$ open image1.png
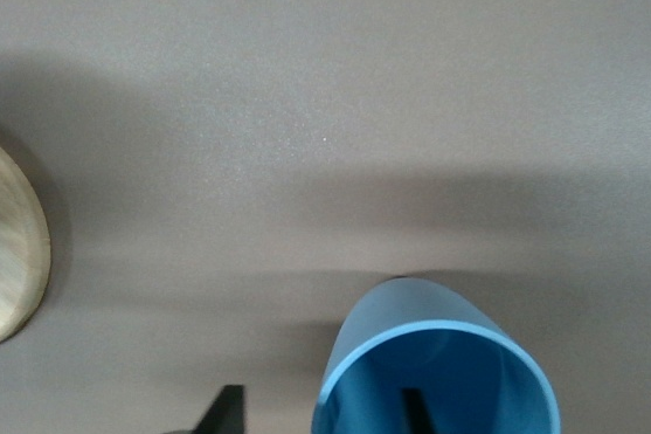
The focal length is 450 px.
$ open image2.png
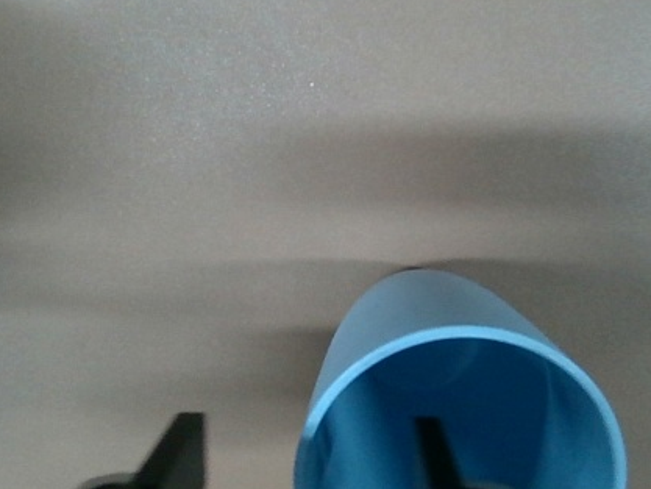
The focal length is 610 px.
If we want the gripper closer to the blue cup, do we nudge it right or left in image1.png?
Right.
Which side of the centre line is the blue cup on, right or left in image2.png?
Right.
